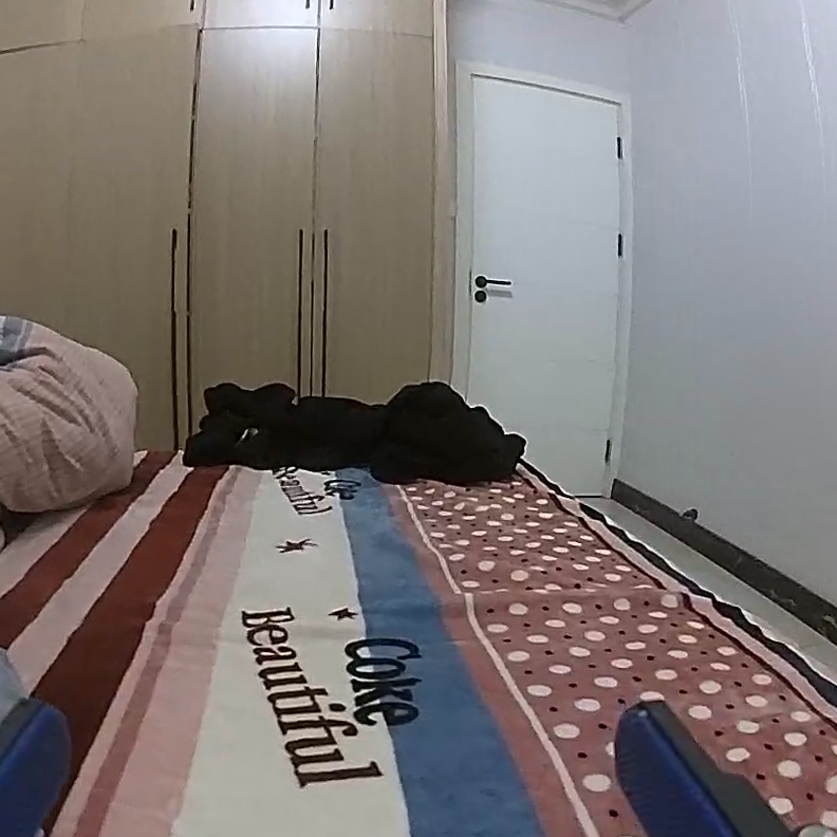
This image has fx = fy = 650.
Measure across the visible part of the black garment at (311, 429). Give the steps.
Actual size ≈ 65.9 cm
Endpoints: (199, 426), (517, 435)
Apparent size = √((517 - 199)² + (435 - 426)²) = 318 px
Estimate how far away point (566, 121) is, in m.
2.50
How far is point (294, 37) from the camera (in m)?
1.80
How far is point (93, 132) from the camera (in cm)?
182.7
